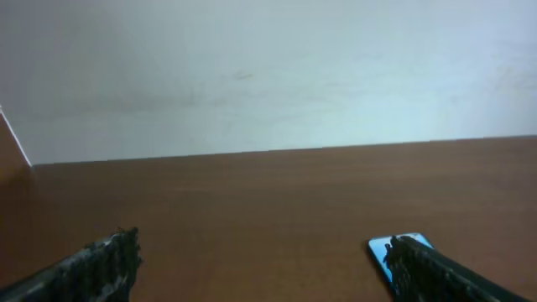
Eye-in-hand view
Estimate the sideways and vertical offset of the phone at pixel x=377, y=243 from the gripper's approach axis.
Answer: It's 139 millimetres right and 185 millimetres down in the gripper's frame.
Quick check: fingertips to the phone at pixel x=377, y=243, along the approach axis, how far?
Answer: Looks like 188 millimetres.
